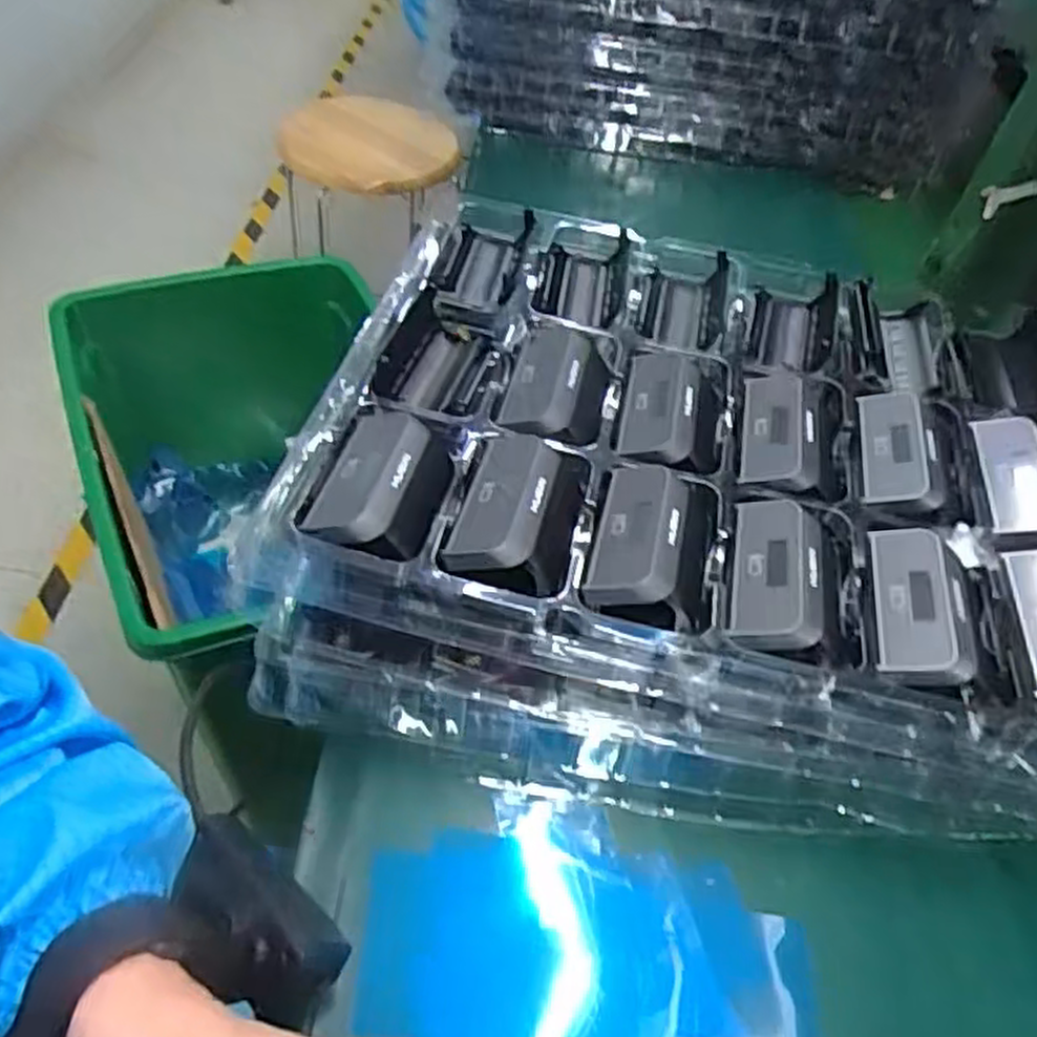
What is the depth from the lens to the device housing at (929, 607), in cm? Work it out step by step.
Edges: (917, 528), (928, 685)
Physical size across the view ≈ 6.5 cm
Apparent size = √((928 - 917)² + (685 - 528)²) = 157 px
Focal length ≈ 830 px
Depth = focal length × physical size / apparent size = 830 × 6.5 / 157 = 34.4 cm
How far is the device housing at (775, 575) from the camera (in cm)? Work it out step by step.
Edges: (778, 498), (777, 651)
Physical size across the view ≈ 6.3 cm
Apparent size = √((778 - 777)² + (651 - 498)²) = 153 px
Depth = focal length × physical size / apparent size = 830 × 6.3 / 153 = 34.2 cm
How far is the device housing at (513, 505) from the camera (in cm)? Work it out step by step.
Edges: (534, 436), (494, 586)
Physical size across the view ≈ 6.6 cm
Apparent size = √((534 - 494)² + (586 - 436)²) = 155 px
Depth = focal length × physical size / apparent size = 830 × 6.6 / 155 = 35.3 cm
